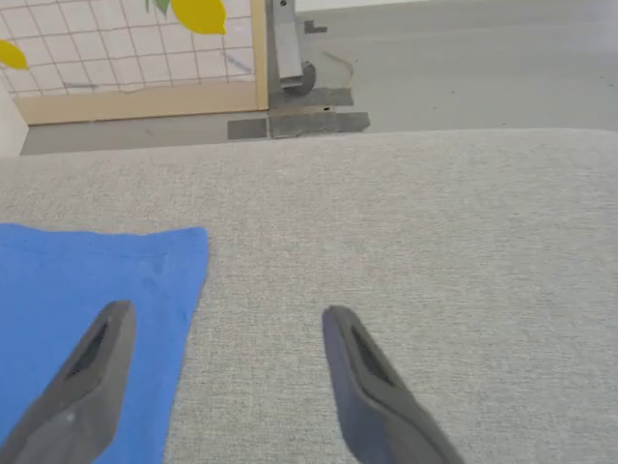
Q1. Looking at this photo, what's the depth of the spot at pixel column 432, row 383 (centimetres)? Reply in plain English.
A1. The camera sees the spot at pixel column 432, row 383 at a depth of 24.6 centimetres.

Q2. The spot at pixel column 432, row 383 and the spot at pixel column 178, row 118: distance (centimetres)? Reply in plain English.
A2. The spot at pixel column 432, row 383 and the spot at pixel column 178, row 118 sit about 78.2 centimetres from each other.

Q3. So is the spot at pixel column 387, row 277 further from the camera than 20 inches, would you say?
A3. no

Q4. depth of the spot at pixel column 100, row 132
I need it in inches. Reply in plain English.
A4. From the viewpoint of this photo, the spot at pixel column 100, row 132 is 34.8 inches away.

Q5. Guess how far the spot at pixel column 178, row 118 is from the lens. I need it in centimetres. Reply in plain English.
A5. Looking through the camera, the spot at pixel column 178, row 118 is about 90.3 centimetres away.

